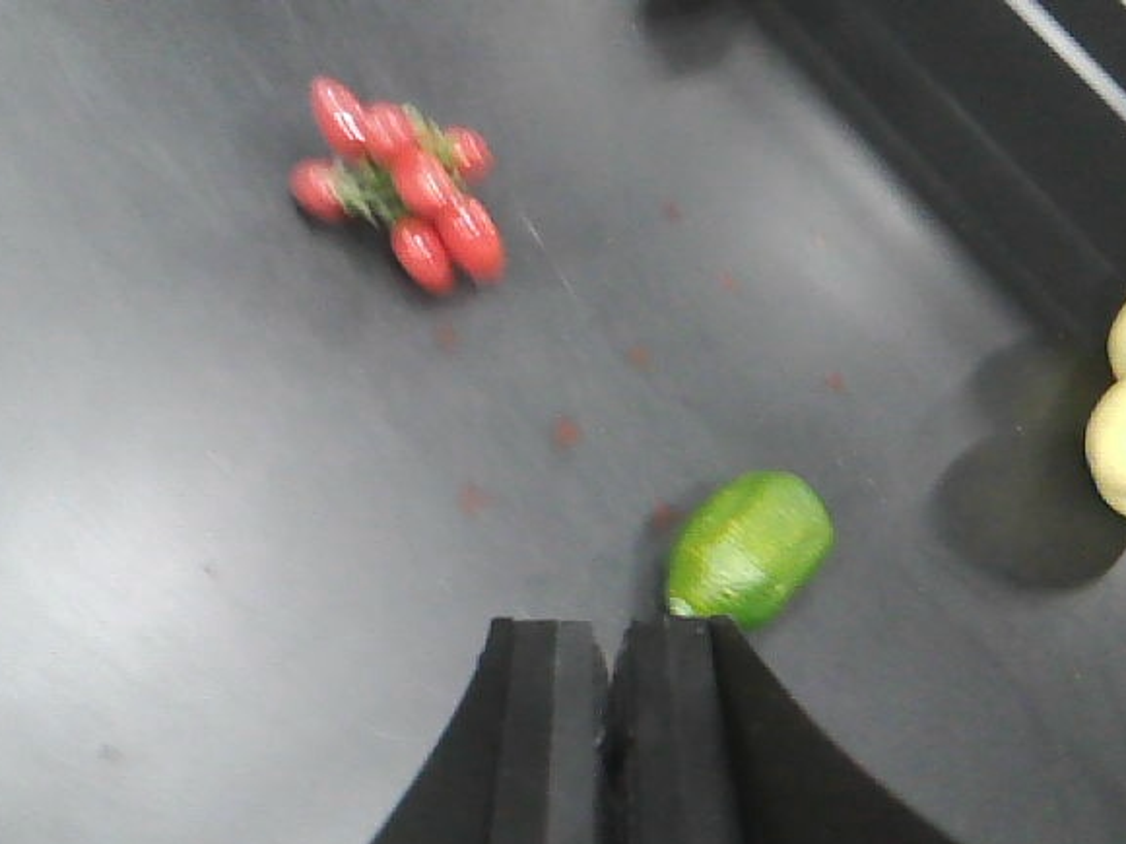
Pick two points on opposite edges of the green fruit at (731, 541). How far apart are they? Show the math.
Real span ~ 4.9 cm
Opposite edges: (696, 510), (792, 595)
Apparent span = sqrt((792 - 696)**2 + (595 - 510)**2) = 128 px
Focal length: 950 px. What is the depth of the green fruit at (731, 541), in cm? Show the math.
Distance from the camera = focal length * real span / apparent span = 950 * 4.9 / 128 = 36.4 cm
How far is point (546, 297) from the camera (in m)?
0.442
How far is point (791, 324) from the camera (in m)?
0.502
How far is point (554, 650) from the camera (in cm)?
10.4
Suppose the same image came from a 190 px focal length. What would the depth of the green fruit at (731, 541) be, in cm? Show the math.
Distance from the camera = focal length * real span / apparent span = 190 * 4.9 / 128 = 7.3 cm
